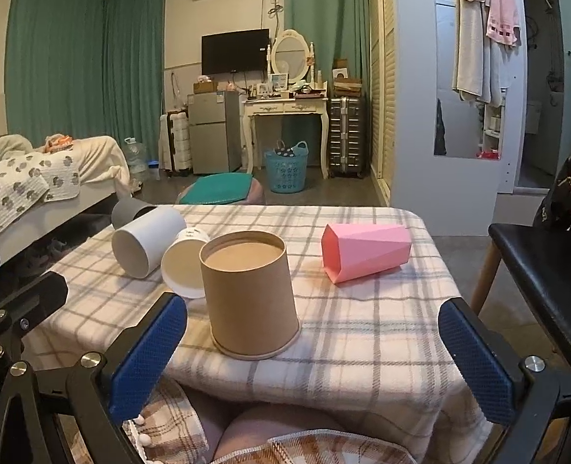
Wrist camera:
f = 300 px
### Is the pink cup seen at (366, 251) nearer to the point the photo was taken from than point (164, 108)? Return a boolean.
True

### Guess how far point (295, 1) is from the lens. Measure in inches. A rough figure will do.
92 in

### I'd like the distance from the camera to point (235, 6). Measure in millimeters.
2471 mm

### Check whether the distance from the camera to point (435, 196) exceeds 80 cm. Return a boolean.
True

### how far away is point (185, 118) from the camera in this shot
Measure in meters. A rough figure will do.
2.75 m

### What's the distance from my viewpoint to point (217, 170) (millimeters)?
2921 mm

